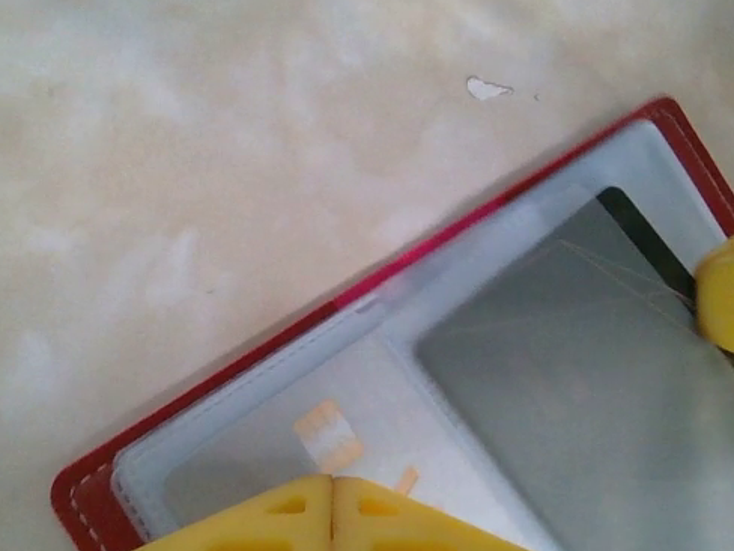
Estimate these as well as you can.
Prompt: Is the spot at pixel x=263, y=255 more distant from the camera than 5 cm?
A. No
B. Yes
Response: B

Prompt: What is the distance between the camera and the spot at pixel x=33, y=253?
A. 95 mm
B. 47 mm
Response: A

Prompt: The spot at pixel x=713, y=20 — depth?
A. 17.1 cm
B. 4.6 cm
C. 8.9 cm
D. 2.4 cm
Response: A

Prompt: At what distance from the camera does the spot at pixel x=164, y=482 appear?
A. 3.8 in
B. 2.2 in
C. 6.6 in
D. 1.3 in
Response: A

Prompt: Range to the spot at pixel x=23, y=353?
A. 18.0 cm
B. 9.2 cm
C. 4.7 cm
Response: B

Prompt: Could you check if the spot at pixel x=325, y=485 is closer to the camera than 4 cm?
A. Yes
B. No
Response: B

